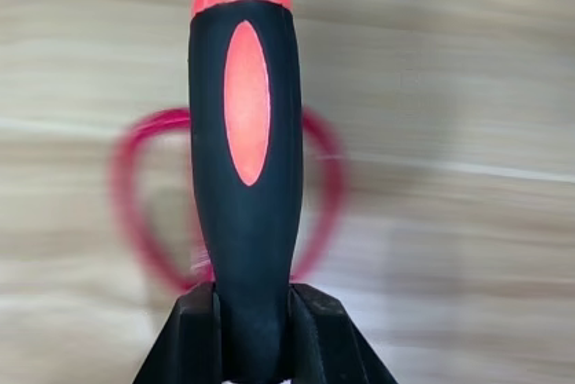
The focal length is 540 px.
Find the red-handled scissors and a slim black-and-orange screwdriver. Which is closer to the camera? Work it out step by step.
Red-handled scissors: at (124, 207), depth ≈ 23.1 cm
Slim black-and-orange screwdriver: at (246, 149), depth ≈ 10.9 cm
Depths: 10.9 < 23.1
Closer: slim black-and-orange screwdriver
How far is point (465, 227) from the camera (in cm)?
23.2
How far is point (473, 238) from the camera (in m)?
0.23
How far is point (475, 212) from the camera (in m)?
0.23
